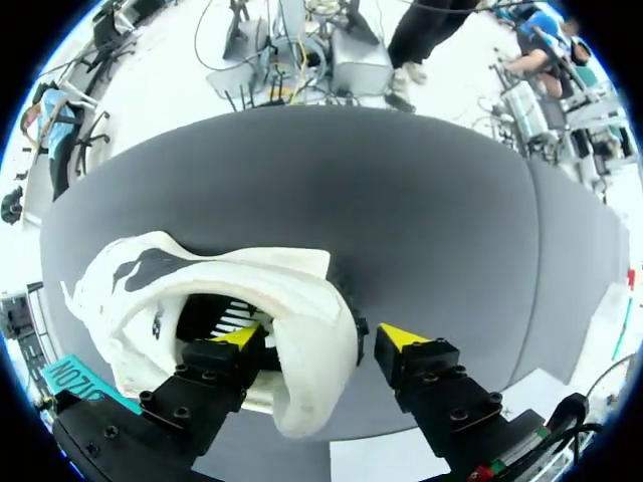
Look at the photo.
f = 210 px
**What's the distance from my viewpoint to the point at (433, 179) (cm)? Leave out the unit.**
16.0

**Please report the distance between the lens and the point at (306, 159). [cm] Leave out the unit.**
15.9

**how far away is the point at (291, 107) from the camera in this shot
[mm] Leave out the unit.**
157

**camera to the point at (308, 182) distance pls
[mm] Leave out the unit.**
160

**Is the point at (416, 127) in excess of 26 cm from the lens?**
no

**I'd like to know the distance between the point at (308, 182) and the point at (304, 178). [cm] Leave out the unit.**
0.5

